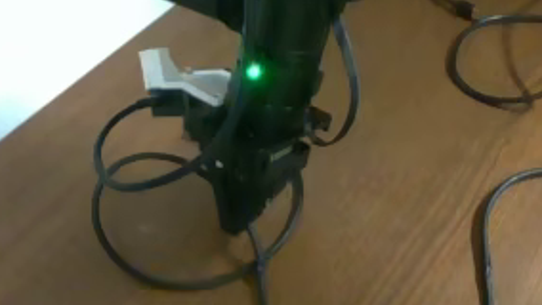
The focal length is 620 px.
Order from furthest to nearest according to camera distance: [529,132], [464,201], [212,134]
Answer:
[529,132] > [464,201] > [212,134]

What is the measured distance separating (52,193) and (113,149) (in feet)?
0.218

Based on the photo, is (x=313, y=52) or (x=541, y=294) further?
(x=541, y=294)

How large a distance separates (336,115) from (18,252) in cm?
30.0

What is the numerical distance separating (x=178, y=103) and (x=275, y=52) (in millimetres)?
113

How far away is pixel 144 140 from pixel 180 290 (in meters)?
0.174

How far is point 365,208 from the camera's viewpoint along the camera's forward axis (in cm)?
51.0

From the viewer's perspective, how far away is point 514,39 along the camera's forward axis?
63.7 centimetres

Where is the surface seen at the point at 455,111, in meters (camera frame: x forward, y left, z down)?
(0.574, -0.175, -0.039)

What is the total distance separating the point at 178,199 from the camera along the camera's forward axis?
1.788ft

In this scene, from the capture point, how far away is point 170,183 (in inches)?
21.99

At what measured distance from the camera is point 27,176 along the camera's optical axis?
1.926 ft

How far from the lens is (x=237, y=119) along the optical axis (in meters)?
0.404

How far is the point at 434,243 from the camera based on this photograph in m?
0.479

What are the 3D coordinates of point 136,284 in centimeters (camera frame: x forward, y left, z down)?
(49.1, 10.2, 10.2)

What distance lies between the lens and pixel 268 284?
0.475 meters

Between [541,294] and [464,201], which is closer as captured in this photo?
[541,294]

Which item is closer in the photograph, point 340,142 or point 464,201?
point 464,201

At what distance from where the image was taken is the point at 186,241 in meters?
0.514

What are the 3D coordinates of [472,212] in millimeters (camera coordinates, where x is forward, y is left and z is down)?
(494, -165, 49)

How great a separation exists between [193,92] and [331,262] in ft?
0.545

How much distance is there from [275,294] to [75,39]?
354 millimetres

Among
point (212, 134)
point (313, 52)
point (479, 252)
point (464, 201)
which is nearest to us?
point (313, 52)
